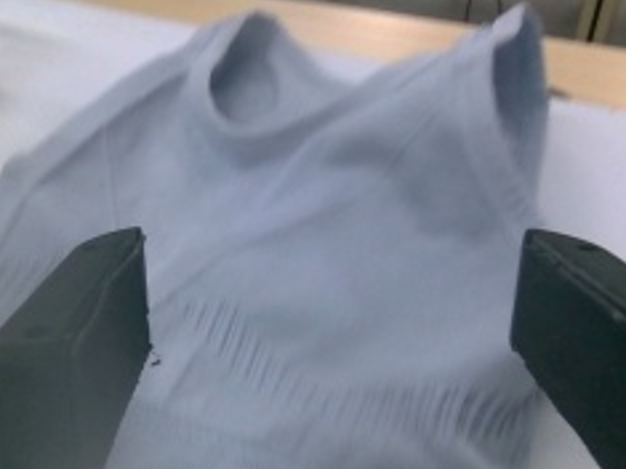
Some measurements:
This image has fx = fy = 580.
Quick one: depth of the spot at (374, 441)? 20.0 cm.
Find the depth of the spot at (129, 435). 22.2 cm.
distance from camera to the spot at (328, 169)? 27.1 cm.
